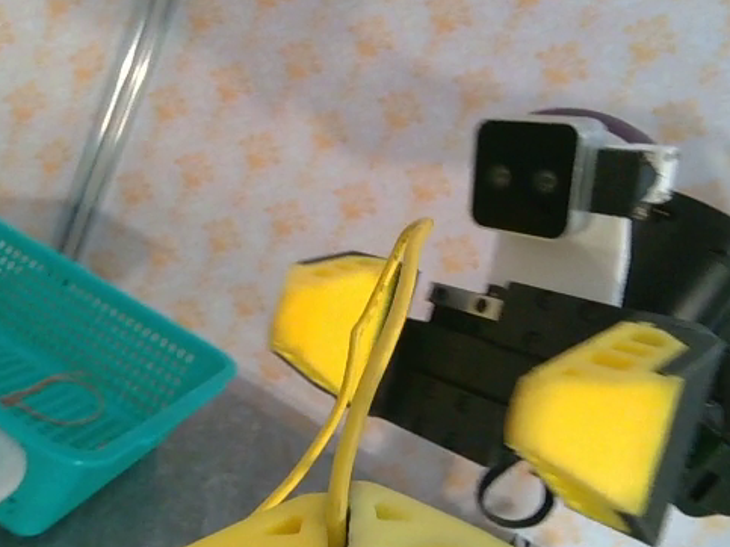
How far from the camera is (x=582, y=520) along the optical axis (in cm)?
74.1

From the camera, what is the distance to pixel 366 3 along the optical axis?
28.41 inches

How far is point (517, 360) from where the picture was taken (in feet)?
0.709

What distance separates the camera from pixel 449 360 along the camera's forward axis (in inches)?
9.10

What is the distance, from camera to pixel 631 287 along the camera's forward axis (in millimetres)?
268

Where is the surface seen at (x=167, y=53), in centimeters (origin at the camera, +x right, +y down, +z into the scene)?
(-26.0, -28.8, 77.7)

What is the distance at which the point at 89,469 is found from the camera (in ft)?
1.165

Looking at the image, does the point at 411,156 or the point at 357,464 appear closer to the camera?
the point at 411,156

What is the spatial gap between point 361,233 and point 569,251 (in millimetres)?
542

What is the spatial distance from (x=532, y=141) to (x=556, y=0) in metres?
0.553

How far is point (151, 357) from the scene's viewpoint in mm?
594

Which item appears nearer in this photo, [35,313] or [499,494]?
[35,313]

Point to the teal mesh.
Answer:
(151, 373)

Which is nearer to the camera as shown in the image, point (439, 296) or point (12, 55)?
point (439, 296)

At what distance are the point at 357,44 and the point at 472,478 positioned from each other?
1.847 feet

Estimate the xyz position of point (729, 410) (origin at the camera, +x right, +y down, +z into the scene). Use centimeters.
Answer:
(17.5, 6.6, 28.8)

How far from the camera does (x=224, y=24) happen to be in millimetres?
758

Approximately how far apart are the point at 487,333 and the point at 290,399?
2.015 ft
